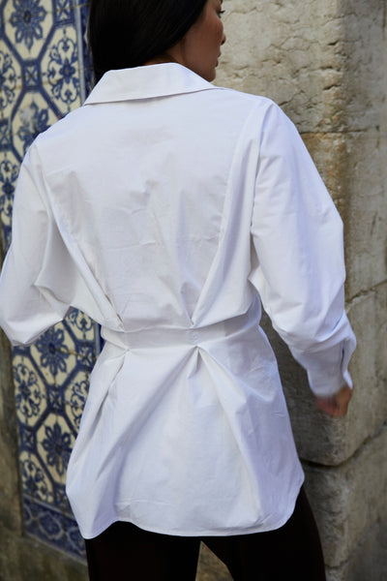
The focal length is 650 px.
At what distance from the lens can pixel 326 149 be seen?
1.67m

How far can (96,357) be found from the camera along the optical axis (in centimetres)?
240

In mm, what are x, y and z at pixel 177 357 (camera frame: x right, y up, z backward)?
(-30, -128, -1244)

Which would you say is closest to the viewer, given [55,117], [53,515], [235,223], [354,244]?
[235,223]

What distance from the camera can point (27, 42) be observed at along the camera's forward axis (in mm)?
2354

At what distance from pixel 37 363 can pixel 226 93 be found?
5.83 feet

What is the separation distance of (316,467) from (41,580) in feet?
5.34

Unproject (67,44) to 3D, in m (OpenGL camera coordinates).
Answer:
(-0.43, 0.84, -2.23)

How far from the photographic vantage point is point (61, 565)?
275 cm

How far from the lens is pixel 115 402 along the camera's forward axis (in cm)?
130

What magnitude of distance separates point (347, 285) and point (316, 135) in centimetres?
41

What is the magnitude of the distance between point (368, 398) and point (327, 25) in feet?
3.41

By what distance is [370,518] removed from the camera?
6.66ft

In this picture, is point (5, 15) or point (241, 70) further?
point (5, 15)

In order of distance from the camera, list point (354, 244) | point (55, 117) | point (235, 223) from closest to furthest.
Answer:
point (235, 223)
point (354, 244)
point (55, 117)

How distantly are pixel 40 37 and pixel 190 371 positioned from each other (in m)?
1.59

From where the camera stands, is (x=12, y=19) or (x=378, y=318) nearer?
(x=378, y=318)

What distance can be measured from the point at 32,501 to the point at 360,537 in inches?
59.1

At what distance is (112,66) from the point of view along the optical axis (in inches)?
49.1

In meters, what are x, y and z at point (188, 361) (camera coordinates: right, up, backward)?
(-0.01, -0.14, -1.25)

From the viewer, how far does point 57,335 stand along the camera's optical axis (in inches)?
100

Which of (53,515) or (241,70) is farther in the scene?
(53,515)

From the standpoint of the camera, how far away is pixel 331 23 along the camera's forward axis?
1.58 m
